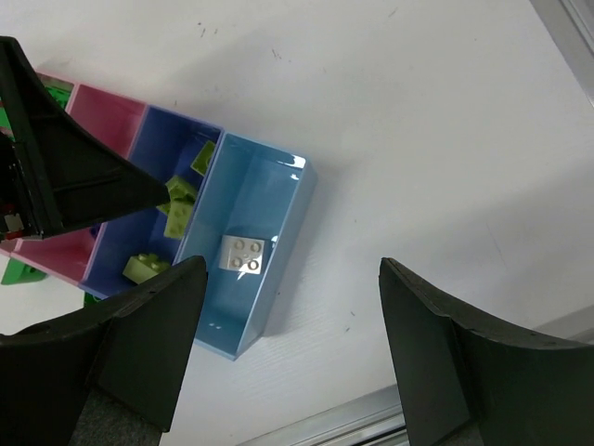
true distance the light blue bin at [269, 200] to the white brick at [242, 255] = 0.06 metres.
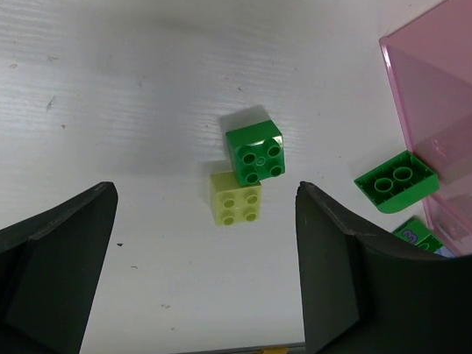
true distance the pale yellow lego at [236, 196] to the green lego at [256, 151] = 0.04 metres.
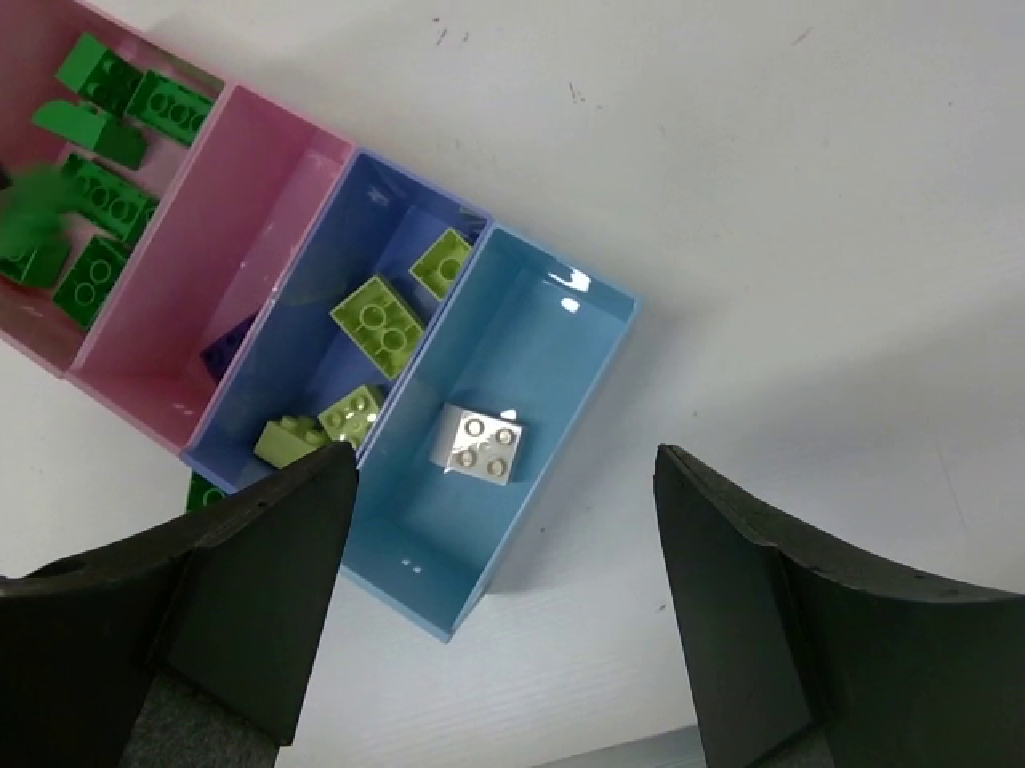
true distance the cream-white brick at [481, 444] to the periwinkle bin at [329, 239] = 0.12 metres.
